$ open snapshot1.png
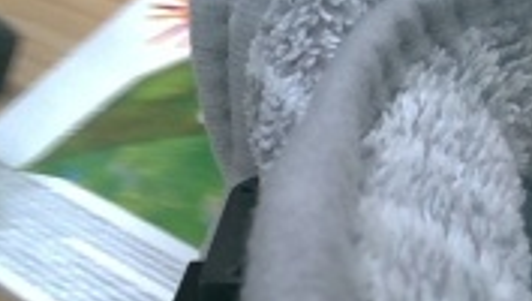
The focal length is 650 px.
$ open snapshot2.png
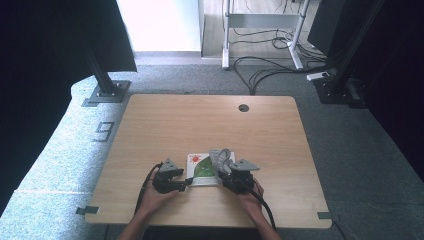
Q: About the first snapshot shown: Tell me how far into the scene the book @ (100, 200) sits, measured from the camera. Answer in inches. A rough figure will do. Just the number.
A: 7
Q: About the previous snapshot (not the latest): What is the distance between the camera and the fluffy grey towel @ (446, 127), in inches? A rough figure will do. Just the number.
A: 3
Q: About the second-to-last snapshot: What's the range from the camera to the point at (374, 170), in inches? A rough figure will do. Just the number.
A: 3
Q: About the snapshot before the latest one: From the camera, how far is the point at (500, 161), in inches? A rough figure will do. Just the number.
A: 3
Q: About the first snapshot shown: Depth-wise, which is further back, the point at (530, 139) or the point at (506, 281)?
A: point at (530, 139)
